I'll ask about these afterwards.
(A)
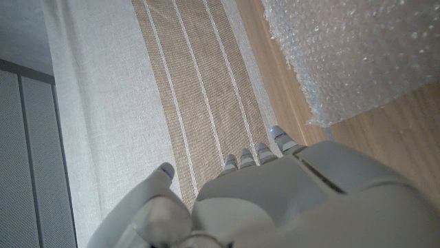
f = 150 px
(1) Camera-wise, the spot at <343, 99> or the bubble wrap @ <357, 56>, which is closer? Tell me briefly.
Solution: The bubble wrap @ <357, 56>.
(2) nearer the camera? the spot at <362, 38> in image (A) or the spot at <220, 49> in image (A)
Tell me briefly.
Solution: The spot at <362, 38> in image (A) sits closer.
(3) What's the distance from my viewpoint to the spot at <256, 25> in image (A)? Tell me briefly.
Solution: Roughly 0.405 m.
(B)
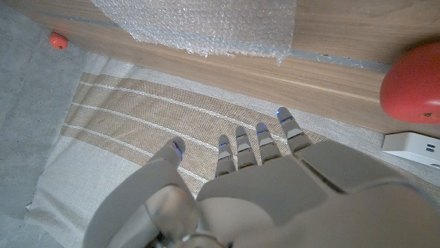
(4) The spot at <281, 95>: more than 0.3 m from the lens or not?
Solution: Yes
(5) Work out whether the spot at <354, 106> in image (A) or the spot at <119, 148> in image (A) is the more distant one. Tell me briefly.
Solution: The spot at <119, 148> in image (A) sits farther back.
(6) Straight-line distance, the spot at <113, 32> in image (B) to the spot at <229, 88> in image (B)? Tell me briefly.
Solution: approx 0.379 m
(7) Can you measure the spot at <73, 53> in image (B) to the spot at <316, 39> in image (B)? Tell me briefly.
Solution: I'd say 1.088 m.
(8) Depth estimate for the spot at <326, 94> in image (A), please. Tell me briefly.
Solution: 0.191 m, roughly.
